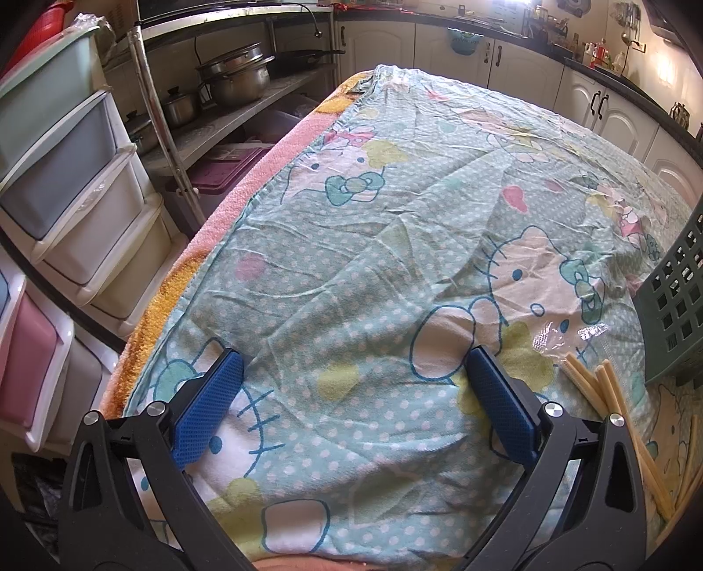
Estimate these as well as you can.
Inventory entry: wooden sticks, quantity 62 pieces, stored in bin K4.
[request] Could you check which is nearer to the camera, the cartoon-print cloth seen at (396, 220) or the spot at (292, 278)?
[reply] The spot at (292, 278).
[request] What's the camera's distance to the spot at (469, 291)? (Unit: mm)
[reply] 119 mm.
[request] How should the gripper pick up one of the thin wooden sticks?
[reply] Gently, gripping across its middle
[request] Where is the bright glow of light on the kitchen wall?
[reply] At the upper right
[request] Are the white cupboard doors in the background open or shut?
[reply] The white cupboard doors are shut.
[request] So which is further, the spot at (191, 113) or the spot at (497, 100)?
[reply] The spot at (191, 113).
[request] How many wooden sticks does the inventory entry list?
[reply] The entry lists 62 pieces.
